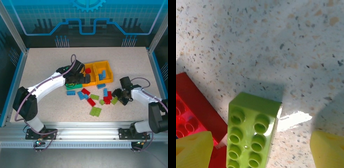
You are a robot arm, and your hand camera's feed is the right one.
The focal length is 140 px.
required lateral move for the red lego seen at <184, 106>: left
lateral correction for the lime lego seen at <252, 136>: left 6mm
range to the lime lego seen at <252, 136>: 94mm
